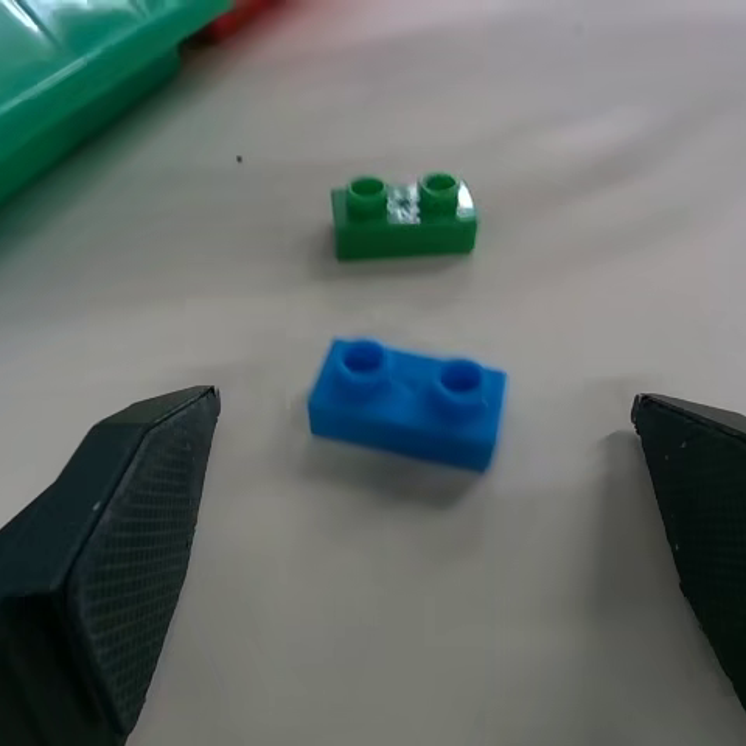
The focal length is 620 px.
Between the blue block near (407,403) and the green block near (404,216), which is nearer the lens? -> It looks like the blue block is nearer.
